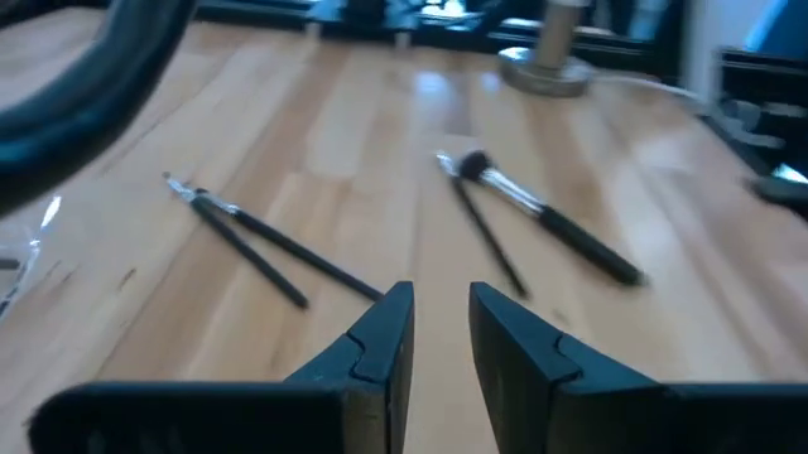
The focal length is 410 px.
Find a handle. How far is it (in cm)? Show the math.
Position in the image: (562, 227)
Opposite edges: (540, 212), (640, 284)
Size in pixels = √((640 - 540)² + (284 - 212)²) = 123 px
Physical size ≈ 6.8 cm
Depth = focal length · physical size / size in pixels = 410 · 6.8 / 123 = 22.7 cm
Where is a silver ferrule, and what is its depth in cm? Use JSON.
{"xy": [525, 201], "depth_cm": 26.3}
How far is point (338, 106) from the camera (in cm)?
35.8
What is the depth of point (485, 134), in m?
0.34
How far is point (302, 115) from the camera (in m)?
0.34
